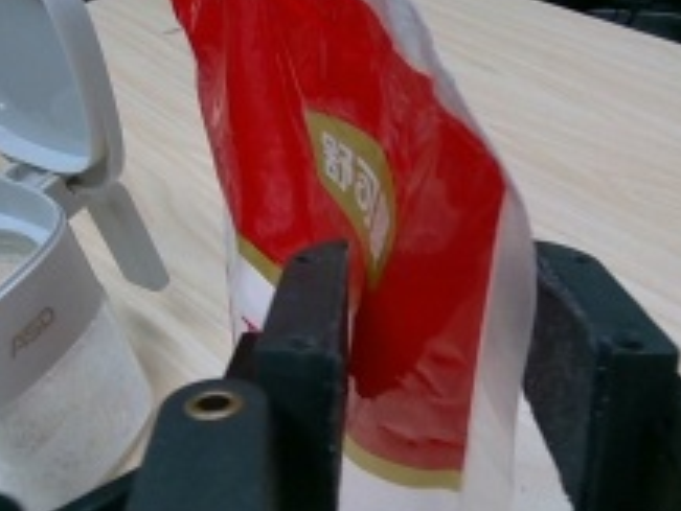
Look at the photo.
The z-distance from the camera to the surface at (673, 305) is 298 millimetres.
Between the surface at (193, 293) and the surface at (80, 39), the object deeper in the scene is the surface at (193, 293).
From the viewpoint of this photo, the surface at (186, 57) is 503 millimetres away.
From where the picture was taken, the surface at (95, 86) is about 200 millimetres away.
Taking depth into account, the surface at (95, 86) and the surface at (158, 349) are 142 millimetres apart.
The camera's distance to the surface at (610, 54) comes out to 462 millimetres.
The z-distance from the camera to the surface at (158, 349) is 308 millimetres.
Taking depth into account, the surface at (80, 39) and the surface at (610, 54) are 384 millimetres apart.
